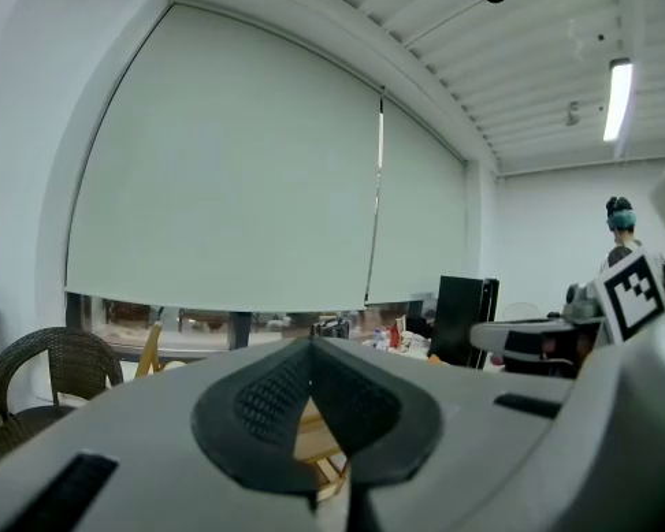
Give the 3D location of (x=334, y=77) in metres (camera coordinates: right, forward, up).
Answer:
(0.055, 1.169, 1.396)

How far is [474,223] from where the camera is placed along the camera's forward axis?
249.4 centimetres

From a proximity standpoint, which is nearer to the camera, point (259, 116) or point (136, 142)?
point (136, 142)

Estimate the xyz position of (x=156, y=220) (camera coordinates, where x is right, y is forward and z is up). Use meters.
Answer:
(-0.788, 0.722, 0.183)

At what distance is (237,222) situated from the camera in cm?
94.3

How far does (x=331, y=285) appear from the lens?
1318mm

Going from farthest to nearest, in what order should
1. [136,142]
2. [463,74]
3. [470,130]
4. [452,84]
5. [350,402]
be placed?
1. [470,130]
2. [452,84]
3. [463,74]
4. [136,142]
5. [350,402]

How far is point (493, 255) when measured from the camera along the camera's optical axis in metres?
2.826

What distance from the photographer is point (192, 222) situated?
2.681 ft

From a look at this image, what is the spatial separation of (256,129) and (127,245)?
0.883m

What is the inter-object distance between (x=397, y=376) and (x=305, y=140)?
51.85 inches

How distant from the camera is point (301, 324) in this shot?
1.576 metres

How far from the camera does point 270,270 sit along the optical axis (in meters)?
1.074

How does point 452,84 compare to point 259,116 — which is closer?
point 259,116

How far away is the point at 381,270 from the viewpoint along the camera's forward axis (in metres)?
1.581

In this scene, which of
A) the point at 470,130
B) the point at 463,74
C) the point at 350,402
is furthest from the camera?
the point at 470,130

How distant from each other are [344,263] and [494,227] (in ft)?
9.726

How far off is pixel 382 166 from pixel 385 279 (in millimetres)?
894

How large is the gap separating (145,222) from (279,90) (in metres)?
1.068

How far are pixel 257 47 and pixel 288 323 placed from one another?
1955 mm

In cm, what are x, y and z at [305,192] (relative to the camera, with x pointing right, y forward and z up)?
(-15.1, 114.3, 43.0)

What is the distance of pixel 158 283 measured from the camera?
2.491 ft

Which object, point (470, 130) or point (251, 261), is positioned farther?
point (470, 130)
